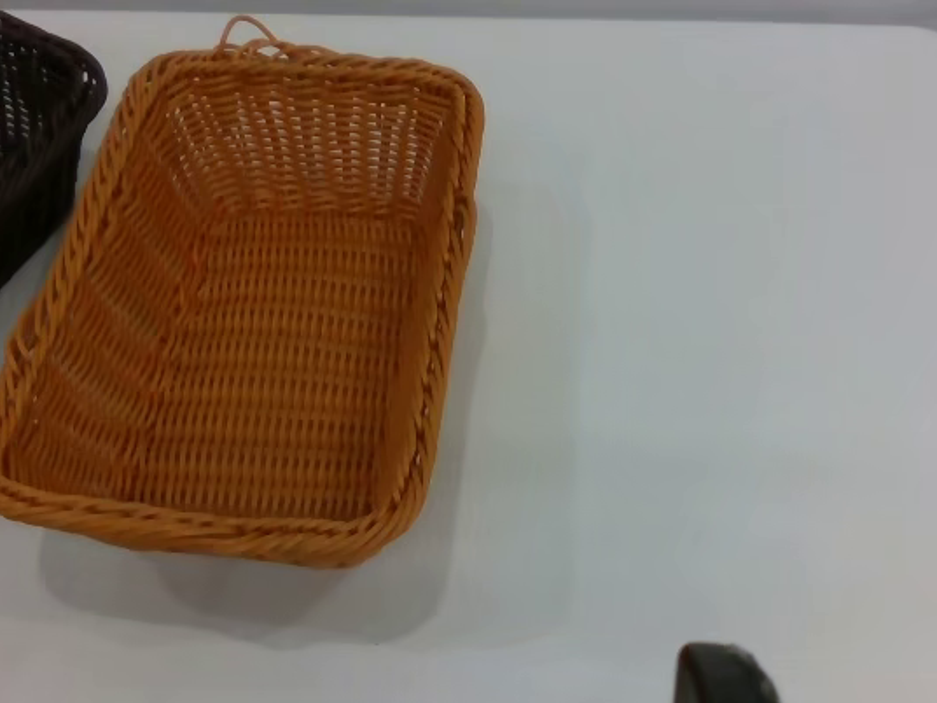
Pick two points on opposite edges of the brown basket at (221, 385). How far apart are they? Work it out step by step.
Actual size ≈ 19.5 cm
Edges: (62, 251), (449, 348)
Size in pixels = sqrt((449 - 62)^2 + (348 - 251)^2) = 399 px
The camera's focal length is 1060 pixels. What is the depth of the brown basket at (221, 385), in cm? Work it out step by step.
Distance from the camera = focal length * actual size / size in pixels = 1060 * 19.5 / 399 = 51.8 cm
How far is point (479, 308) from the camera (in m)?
0.602
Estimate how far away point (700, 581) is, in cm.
50.9
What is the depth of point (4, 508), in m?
0.429
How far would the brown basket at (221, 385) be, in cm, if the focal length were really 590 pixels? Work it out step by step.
Distance from the camera = focal length * actual size / size in pixels = 590 * 19.5 / 399 = 28.8 cm
